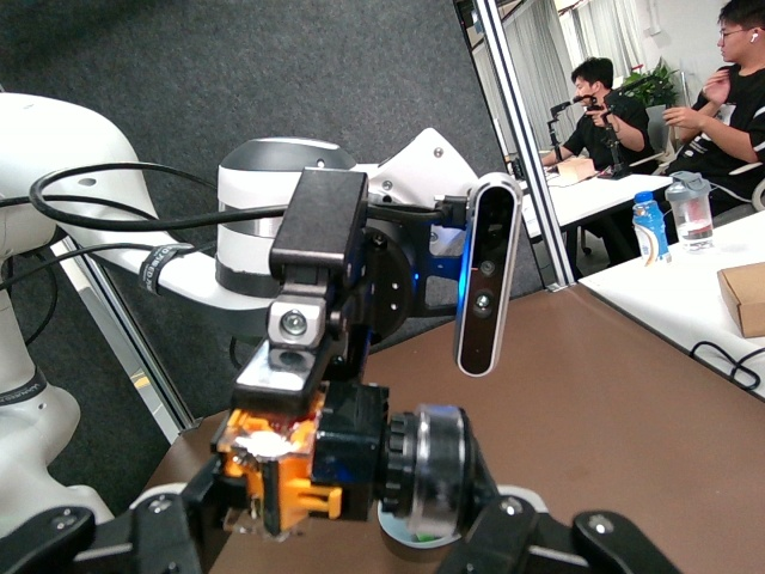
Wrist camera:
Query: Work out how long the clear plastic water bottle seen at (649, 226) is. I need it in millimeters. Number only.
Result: 185
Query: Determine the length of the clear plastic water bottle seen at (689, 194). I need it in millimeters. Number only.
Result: 207
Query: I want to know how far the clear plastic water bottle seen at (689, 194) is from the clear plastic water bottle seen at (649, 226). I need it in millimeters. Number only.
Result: 118
